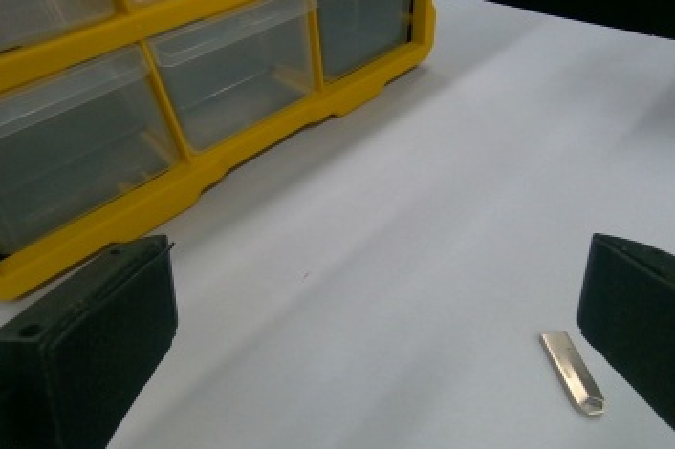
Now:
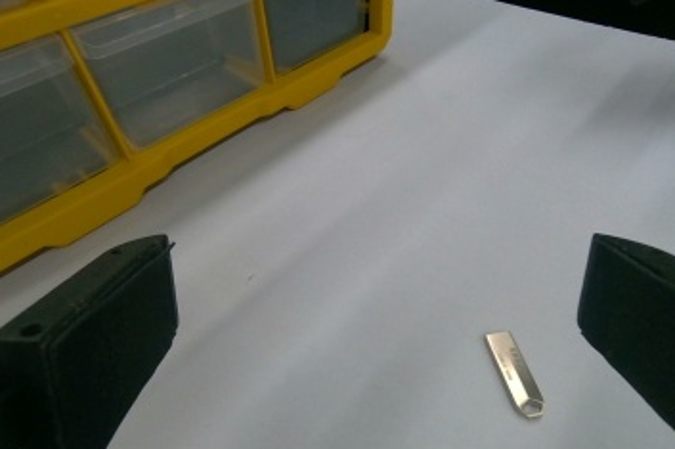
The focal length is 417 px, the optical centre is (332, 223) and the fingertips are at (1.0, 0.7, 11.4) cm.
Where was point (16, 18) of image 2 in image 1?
[103, 30]
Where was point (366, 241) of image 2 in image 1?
[416, 243]
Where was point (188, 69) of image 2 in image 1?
[240, 78]
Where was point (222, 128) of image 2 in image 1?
[273, 134]
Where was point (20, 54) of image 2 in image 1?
[105, 62]
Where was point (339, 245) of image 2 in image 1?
[390, 246]
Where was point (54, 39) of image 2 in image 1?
[133, 49]
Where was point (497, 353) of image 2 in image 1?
[554, 351]
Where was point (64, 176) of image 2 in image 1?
[129, 177]
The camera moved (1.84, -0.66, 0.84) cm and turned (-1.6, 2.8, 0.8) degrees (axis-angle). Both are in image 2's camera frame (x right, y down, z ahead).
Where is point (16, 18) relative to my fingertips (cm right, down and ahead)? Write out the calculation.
Same point in image 1: (103, 30)
Lens distortion: small
Corrected for the turn = (103, 30) rotated by (1.6, -2.8, -0.8) degrees = (69, 13)
Disparity in x = 69 - 16 = 53 px
Pixels from centre = 69 - 332 = -263 px
Depth = (focal length · move right - pixels from centre · move ahead) / disparity = (417 · 1.84 - (-263) · 0.84) / 53 = (767.28 - (-220.92)) / 53 = 988.2 / 53 = 18.6 cm
Right of the camera ≈ -14.3 cm
Down from the camera ≈ -9.3 cm
From the fingertips = (right, down, depth) - fingertips = (-14.3, -9.3, 18.6) - (1.0, 0.7, 11.4) = (-15.3, -10.0, 7.2) cm
Would the fingertips close on that exact spot? no
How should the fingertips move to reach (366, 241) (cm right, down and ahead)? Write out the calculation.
Same point in image 1: (416, 243)
Lens distortion: small
Corrected for the turn = (416, 243) rotated by (1.6, -2.8, -0.8) degrees = (395, 230)
Disparity in x = 395 - 366 = 29 px
Pixels from centre = 395 - 332 = 63 px
Depth = (focal length · move right - pixels from centre · move ahead) / disparity = (417 · 1.84 - 63 · 0.84) / 29 = (767.28 - 52.92) / 29 = 714.36 / 29 = 24.6 cm
Right of the camera = (x - centre x) · depth / focal length = (366 - 332) · 24.6 / 417 = 2.0 cm
Down from the camera = (y - centre y) · depth / focal length = (241 - 223) · 24.6 / 417 = 1.1 cm
From the fingertips = (right, down, depth) - fingertips = (2.0, 1.1, 24.6) - (1.0, 0.7, 11.4) = (1.0, 0.4, 13.2) cm
Would the fingertips close on that exact spot? no
